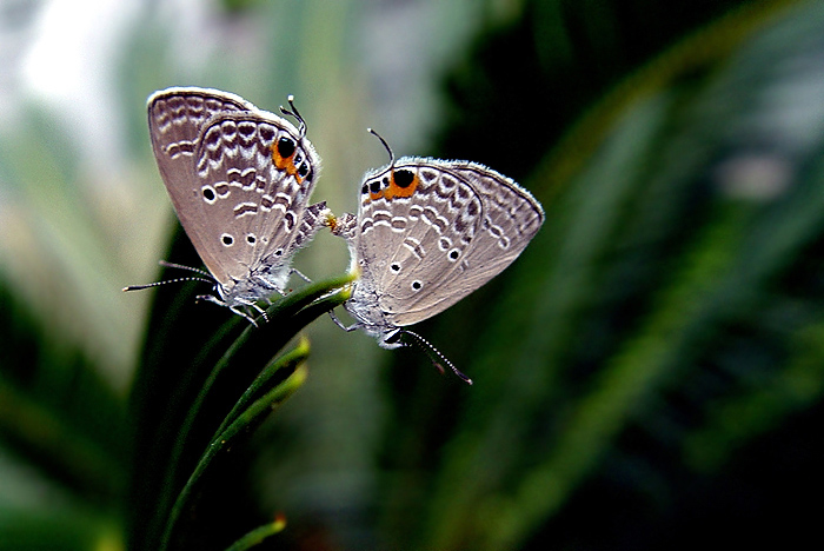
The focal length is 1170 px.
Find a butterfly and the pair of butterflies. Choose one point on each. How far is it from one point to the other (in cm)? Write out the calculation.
Butterfly: pixel (429, 240), depth ≈ 9.1 cm
Pair of butterflies: pixel (276, 218), depth ≈ 8.7 cm
Difference in the image plane ≈ 1.2 cm
Depth difference = 9.1 - 8.7 = 0.4 cm
Total distance = √(difference in the image plane² + depth difference²) = √(1.2² + 0.4²) = 1.3 cm
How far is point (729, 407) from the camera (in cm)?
11.6
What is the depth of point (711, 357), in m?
0.118
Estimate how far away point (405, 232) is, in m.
0.091
